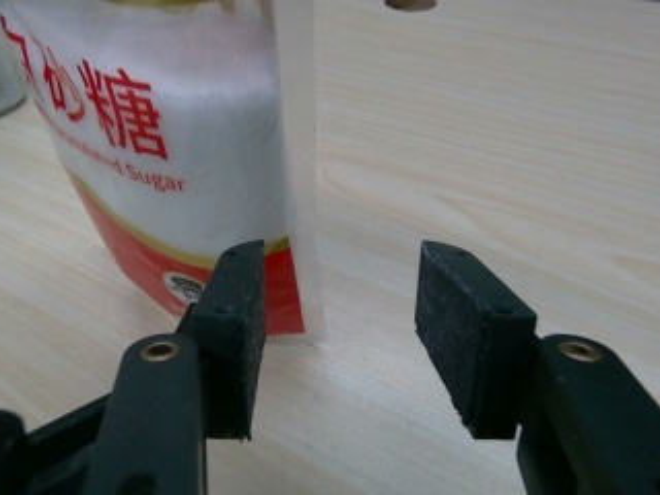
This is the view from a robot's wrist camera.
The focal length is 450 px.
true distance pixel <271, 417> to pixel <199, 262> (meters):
0.066
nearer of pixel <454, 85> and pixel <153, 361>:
pixel <153, 361>
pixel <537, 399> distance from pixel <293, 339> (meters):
0.126
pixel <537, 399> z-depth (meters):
0.070
